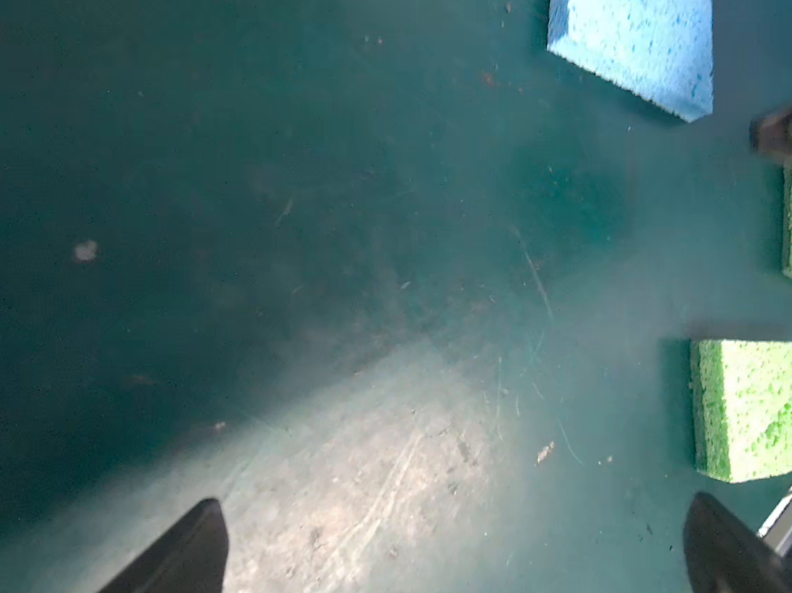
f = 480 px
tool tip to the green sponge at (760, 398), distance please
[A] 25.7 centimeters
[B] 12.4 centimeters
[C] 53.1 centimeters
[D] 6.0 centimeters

A

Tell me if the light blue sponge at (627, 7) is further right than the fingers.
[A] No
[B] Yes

B

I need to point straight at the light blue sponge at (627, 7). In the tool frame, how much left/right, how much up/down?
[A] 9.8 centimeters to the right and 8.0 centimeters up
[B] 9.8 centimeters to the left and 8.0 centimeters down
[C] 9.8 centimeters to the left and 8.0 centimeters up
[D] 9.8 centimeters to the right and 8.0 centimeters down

A

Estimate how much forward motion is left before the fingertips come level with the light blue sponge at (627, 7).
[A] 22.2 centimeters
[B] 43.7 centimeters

A

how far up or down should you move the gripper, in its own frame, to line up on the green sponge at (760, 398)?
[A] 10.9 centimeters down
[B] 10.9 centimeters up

A

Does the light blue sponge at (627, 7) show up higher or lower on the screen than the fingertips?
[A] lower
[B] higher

B

